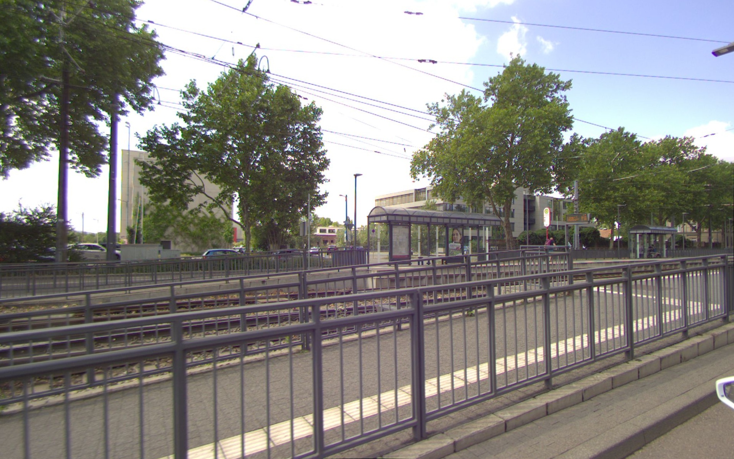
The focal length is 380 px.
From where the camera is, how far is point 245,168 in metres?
25.1

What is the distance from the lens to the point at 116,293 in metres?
10.7

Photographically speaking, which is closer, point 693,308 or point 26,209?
point 693,308

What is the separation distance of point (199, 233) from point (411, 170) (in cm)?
3855

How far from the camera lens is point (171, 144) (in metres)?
25.2

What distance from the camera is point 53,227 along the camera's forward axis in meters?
20.5

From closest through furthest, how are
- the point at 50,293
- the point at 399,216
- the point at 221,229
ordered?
the point at 50,293
the point at 399,216
the point at 221,229

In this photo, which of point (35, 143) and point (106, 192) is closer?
point (106, 192)

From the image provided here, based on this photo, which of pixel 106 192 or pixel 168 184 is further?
pixel 168 184

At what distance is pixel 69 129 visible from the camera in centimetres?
2154

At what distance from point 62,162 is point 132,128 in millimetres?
3823

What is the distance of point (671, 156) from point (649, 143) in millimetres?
3791

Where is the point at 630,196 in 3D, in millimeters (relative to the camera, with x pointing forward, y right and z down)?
(45951, 31798, -4150)

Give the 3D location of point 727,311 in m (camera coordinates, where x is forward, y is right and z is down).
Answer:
(5.56, 5.29, 1.12)

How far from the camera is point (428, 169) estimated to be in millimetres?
40850

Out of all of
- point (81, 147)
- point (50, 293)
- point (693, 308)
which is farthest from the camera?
point (81, 147)

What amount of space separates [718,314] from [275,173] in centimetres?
2272

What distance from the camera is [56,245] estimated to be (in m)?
19.8

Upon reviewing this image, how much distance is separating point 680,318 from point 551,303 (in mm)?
1627

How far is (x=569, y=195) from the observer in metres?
54.3

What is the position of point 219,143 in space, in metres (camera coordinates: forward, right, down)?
(25.87, -10.32, -5.85)

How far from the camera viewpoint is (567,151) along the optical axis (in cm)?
3394

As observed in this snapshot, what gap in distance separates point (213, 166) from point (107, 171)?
19.5 feet
